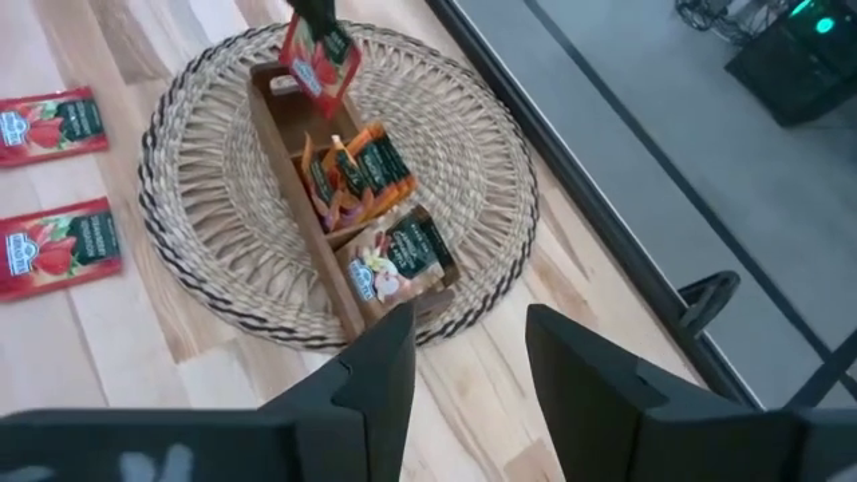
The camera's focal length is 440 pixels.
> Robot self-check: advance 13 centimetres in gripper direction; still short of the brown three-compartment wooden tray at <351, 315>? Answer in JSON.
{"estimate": true}
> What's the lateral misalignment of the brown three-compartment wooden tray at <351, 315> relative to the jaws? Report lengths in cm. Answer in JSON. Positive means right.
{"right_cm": -6.6}
